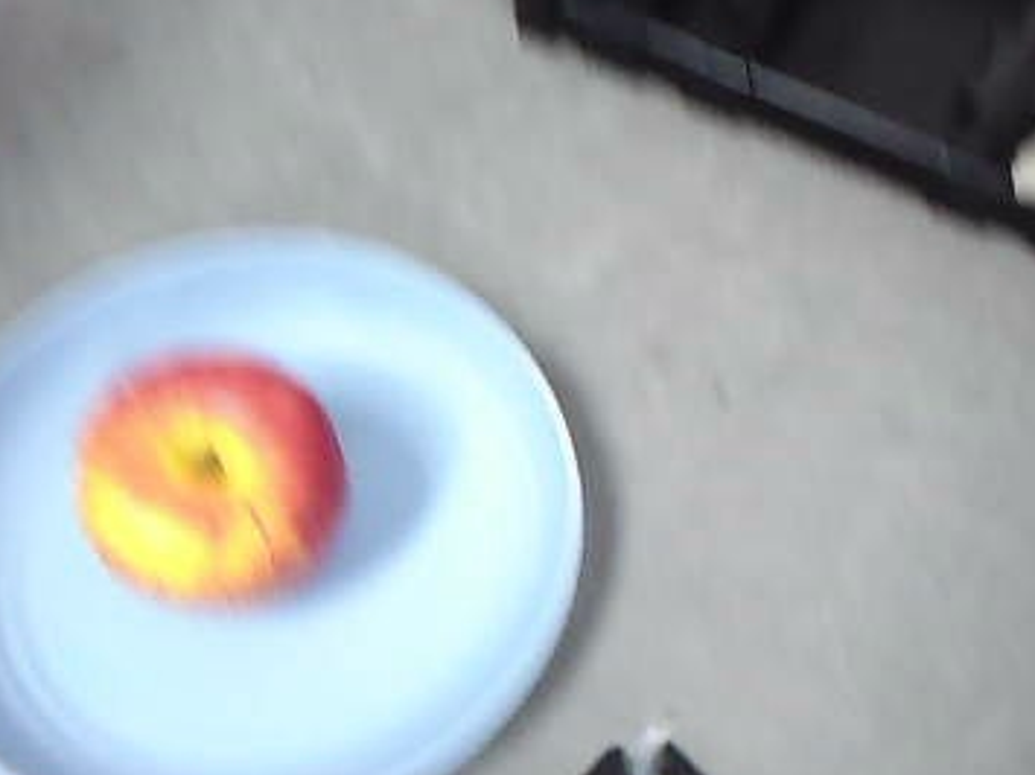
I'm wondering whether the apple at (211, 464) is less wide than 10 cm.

Yes

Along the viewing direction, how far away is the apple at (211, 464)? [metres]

0.339

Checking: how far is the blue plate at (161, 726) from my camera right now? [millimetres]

381

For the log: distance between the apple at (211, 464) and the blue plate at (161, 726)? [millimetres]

89

